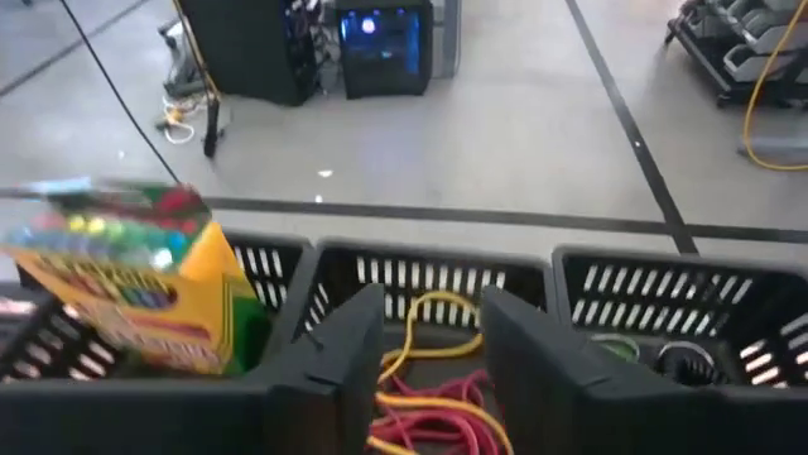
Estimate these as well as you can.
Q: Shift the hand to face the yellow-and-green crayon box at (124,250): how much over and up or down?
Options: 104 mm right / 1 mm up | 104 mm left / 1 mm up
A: 104 mm left / 1 mm up
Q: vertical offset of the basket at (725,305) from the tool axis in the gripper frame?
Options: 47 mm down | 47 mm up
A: 47 mm down
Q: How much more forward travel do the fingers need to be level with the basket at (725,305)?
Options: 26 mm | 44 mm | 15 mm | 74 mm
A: 74 mm
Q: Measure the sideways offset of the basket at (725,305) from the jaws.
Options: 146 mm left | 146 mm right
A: 146 mm right
